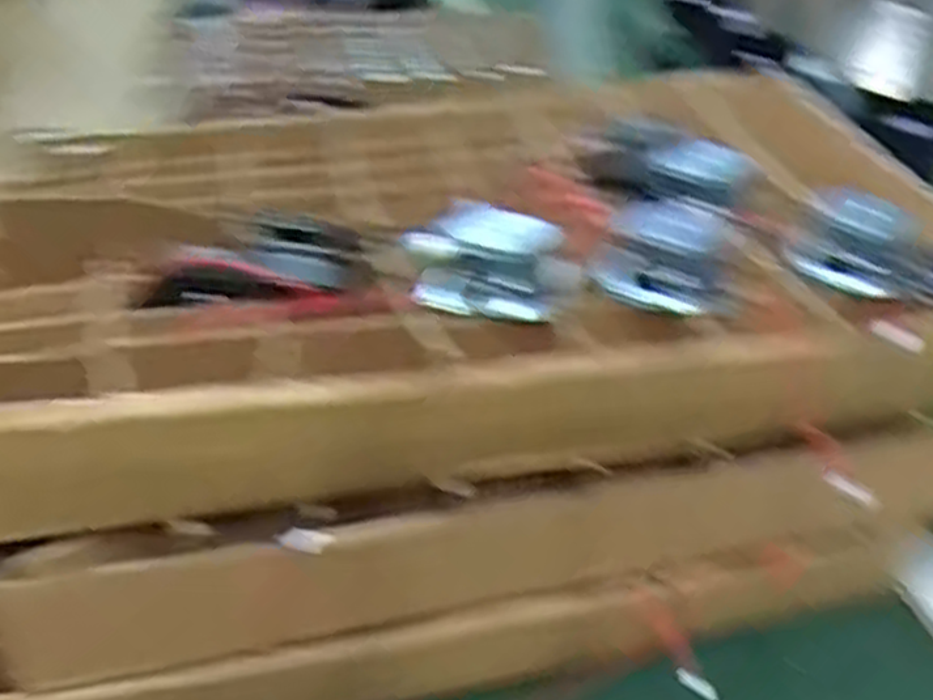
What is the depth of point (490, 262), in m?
0.39
